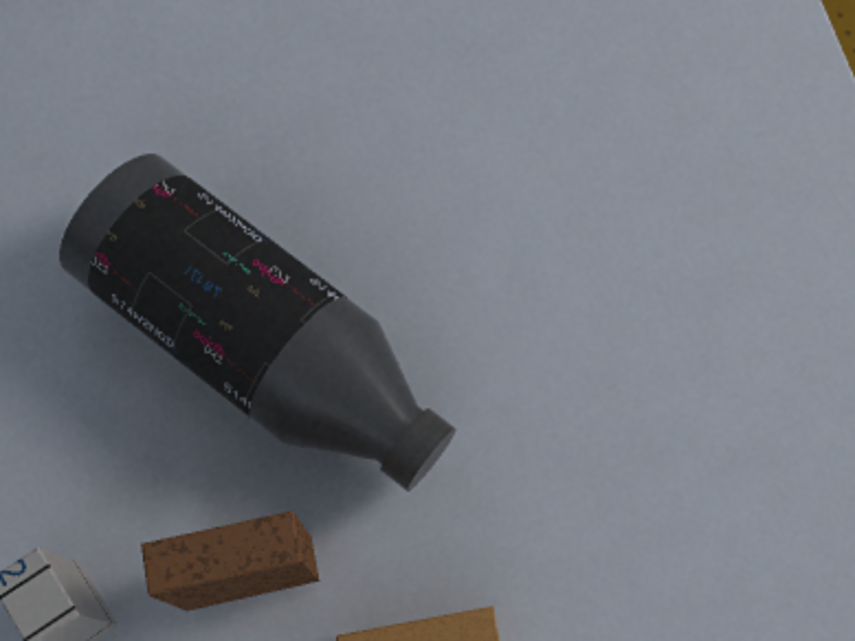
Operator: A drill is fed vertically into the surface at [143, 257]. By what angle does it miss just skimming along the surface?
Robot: 69 degrees
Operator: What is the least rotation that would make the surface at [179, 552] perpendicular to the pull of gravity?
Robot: 0 degrees
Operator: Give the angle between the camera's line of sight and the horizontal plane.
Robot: 73 degrees
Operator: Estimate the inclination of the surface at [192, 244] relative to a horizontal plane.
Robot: 9 degrees
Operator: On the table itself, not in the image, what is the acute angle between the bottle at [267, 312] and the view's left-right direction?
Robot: 38 degrees
